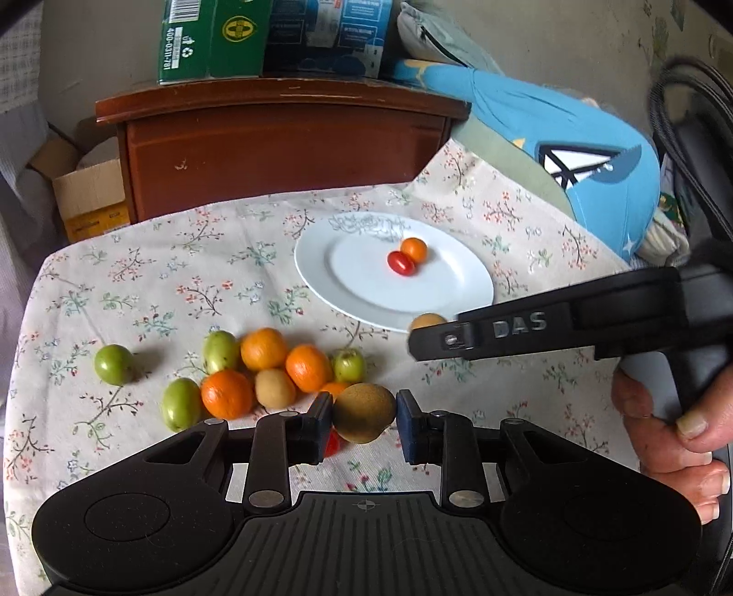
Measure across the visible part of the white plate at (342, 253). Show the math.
Physical size ≈ 19.9 cm
Edge pixels: (296, 246), (492, 300)
Size in pixels = sqrt((492 - 296)^2 + (300 - 246)^2) = 203 px
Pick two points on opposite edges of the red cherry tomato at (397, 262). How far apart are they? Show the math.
Physical size ≈ 3.0 cm
Edge pixels: (387, 257), (414, 270)
Size in pixels = sqrt((414 - 387)^2 + (270 - 257)^2) = 30 px
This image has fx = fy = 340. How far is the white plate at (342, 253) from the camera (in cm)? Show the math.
Distance from the camera = focal length * physical size / size in pixels = 340 * 19.9 / 203 = 33.3 cm
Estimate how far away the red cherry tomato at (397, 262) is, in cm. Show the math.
Distance from the camera = focal length * physical size / size in pixels = 340 * 3.0 / 30 = 34.0 cm
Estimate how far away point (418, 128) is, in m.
0.434
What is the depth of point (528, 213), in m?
0.382
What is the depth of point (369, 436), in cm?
14.2
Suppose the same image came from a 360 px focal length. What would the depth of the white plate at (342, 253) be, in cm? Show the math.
Distance from the camera = focal length * physical size / size in pixels = 360 * 19.9 / 203 = 35.3 cm
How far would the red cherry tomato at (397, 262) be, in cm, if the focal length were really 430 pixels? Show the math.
Distance from the camera = focal length * physical size / size in pixels = 430 * 3.0 / 30 = 43.0 cm
